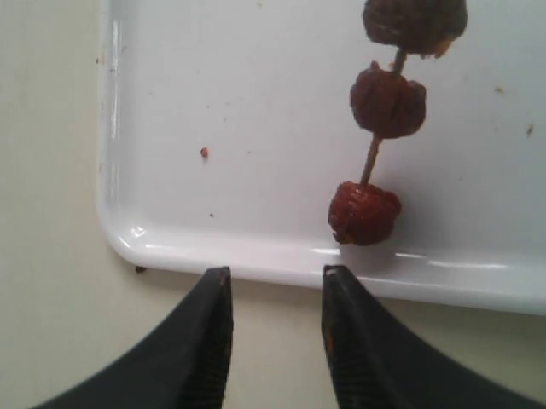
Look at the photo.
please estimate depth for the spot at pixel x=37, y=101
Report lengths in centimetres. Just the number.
24.1
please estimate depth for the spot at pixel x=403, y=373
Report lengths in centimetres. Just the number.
6.7
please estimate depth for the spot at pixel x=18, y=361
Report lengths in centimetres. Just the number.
24.7
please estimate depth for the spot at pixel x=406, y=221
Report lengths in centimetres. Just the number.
17.4
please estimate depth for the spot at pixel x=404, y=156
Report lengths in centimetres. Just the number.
17.4
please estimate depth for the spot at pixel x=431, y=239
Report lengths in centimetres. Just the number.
17.1
